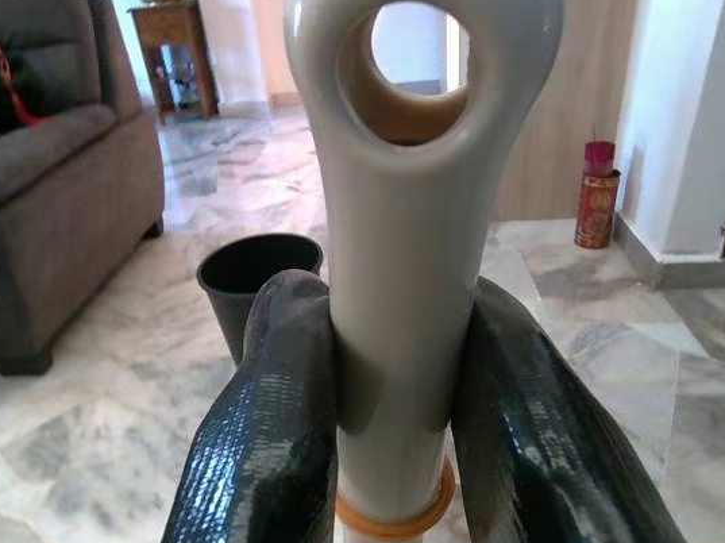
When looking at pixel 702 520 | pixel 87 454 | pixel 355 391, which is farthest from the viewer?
pixel 87 454

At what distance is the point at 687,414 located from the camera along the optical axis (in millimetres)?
1092

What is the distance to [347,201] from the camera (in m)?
0.066

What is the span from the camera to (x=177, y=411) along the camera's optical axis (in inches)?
47.69

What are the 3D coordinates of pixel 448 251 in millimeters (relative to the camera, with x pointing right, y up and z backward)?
(11, 2, -68)

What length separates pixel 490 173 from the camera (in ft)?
0.213

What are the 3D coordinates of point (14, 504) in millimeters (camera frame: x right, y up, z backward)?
(-667, -446, -1035)

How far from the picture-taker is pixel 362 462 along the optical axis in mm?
95

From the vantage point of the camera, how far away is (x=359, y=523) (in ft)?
0.349

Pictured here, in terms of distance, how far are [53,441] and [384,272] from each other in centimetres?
133.8

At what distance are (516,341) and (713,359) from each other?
54.44 inches

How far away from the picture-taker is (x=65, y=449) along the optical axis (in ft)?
3.758

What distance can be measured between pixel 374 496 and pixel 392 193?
0.062 meters

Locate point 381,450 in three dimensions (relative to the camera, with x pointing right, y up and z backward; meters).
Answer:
(0.003, -0.030, -0.091)

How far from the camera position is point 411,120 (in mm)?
73

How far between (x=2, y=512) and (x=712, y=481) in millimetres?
1292

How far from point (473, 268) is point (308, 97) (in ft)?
0.099

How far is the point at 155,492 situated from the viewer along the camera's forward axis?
103.1 centimetres

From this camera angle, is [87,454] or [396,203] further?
[87,454]

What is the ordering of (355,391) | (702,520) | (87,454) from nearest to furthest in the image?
(355,391), (702,520), (87,454)

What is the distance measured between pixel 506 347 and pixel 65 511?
1.188 meters

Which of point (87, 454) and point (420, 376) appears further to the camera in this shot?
point (87, 454)

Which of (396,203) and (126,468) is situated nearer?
(396,203)
